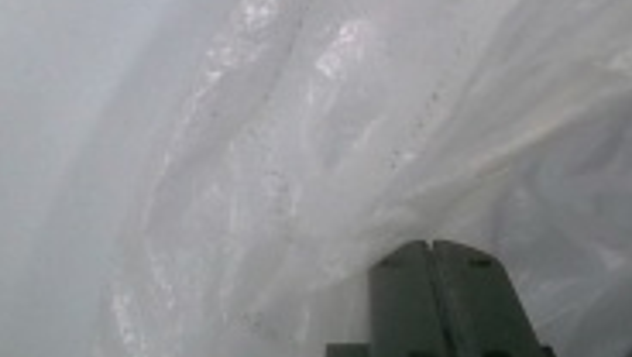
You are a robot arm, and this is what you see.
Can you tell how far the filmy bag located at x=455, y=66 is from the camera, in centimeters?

10.8 centimeters

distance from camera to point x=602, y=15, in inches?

4.1 inches

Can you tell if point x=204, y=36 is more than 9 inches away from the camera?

nope

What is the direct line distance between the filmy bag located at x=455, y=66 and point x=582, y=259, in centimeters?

3.3 centimeters

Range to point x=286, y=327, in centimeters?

10.7 centimeters

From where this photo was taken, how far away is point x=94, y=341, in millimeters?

124 millimeters

